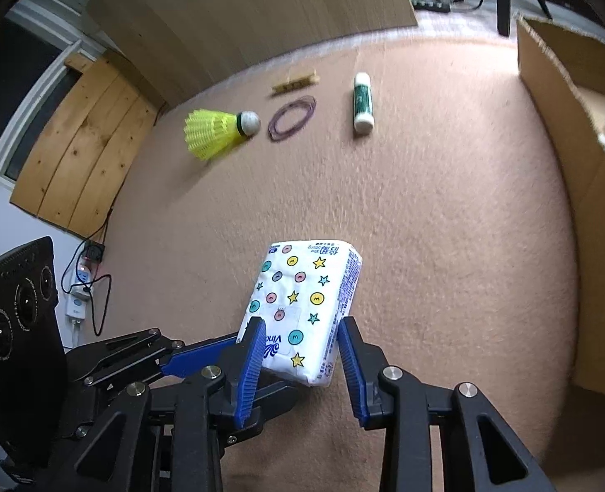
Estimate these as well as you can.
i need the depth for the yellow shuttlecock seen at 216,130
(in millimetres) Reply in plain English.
245 mm, roughly.
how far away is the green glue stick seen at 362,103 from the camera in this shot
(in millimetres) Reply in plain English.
It's about 180 mm away.
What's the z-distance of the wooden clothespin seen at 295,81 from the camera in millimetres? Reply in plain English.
249 mm.
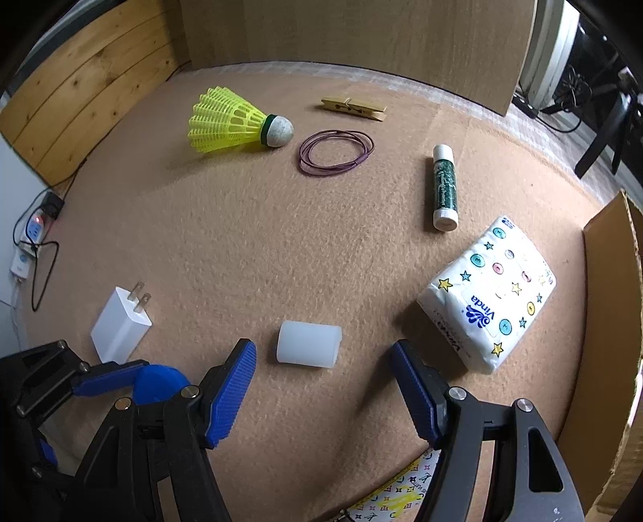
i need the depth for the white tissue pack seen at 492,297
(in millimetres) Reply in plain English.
96 mm, roughly.
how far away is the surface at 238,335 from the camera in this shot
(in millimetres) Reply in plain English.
It's about 132 mm away.
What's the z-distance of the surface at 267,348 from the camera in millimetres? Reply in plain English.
128 mm.
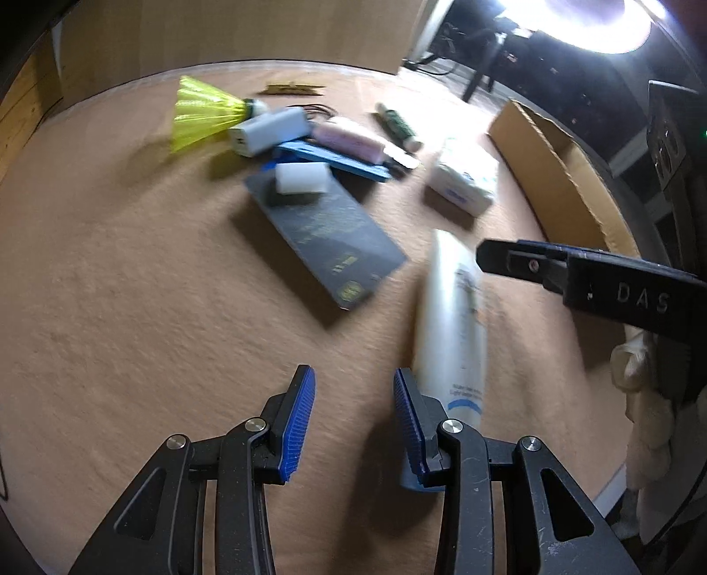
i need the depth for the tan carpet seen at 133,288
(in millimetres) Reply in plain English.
118 mm, roughly.
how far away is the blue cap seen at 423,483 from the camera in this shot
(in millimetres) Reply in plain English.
It's about 66 mm away.
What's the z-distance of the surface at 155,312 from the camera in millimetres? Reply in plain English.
118 mm.
